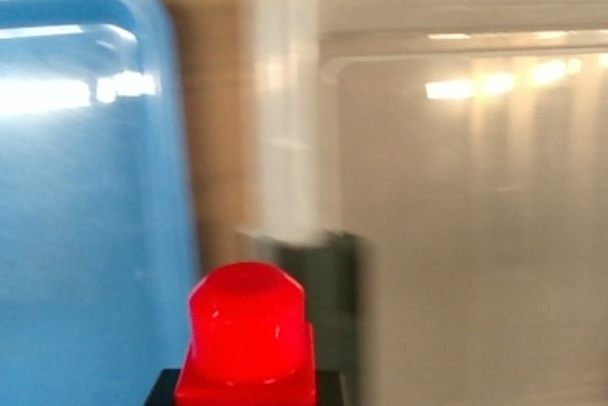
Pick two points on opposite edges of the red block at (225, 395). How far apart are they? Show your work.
True size: about 3.2 cm
Edge pixels: (174, 395), (317, 395)
Size in pixels = 317 - 174 = 143 px
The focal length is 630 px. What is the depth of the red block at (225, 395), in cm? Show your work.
Depth = focal length * true size / size in pixels = 630 * 3.2 / 143 = 14.1 cm
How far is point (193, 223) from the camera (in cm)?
36.6
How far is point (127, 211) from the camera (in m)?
0.360
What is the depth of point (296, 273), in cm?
19.9
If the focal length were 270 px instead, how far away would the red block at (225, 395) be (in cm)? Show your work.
Depth = focal length * true size / size in pixels = 270 * 3.2 / 143 = 6.0 cm
